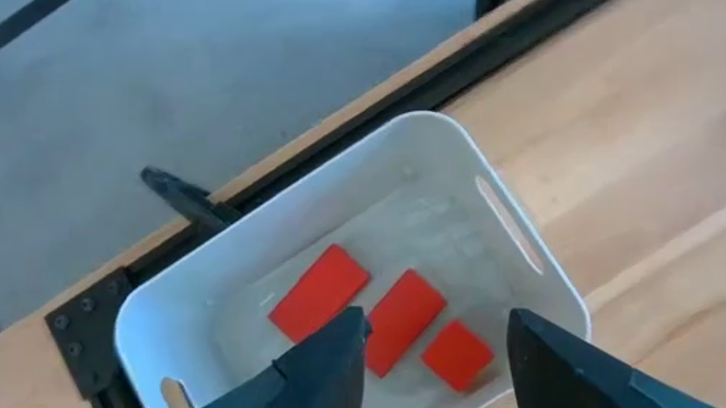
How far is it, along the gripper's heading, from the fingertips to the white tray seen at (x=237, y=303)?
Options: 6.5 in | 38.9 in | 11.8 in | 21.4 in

6.5 in

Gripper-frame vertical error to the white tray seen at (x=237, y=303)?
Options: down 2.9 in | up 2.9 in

down 2.9 in

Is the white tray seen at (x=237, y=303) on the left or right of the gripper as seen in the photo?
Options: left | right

left

